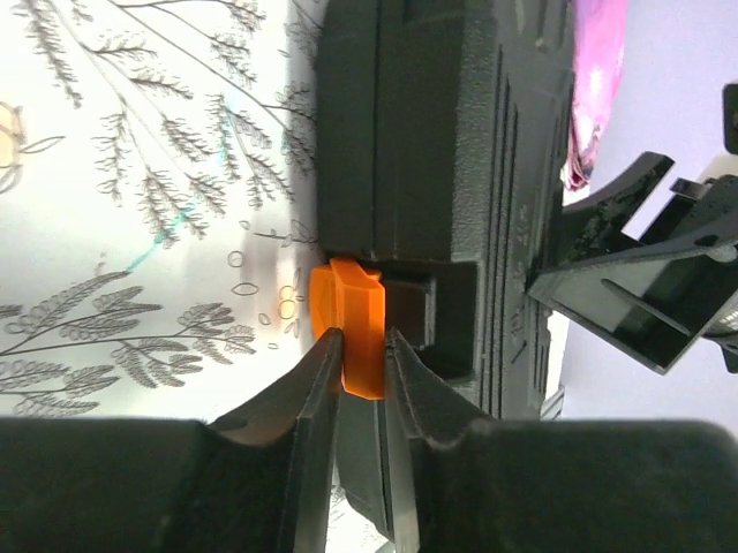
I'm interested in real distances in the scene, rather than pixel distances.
[request] What is the direct line distance between the spot at pixel 310,379 and the spot at pixel 201,187?
[reply] Roughly 0.070 meters.
[request] What is the direct line distance between the spot at pixel 672,148 and the spot at pixel 132,270?
[reply] Roughly 0.820 meters.
[request] What is the direct line distance between the spot at pixel 605,176 and the spot at pixel 88,168?
[reply] Roughly 0.802 meters.
